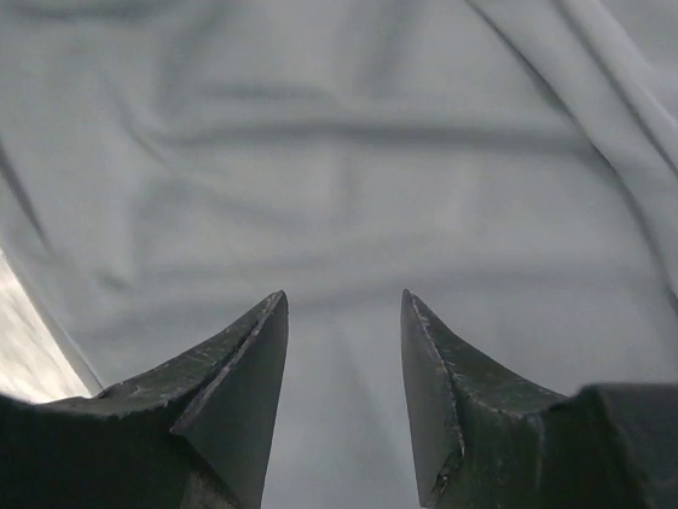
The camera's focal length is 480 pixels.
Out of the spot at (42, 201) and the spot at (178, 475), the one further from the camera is the spot at (42, 201).
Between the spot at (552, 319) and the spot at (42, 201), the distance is 268 millimeters.
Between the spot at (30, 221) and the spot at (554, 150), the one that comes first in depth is the spot at (554, 150).
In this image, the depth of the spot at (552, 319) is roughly 215 millimeters.
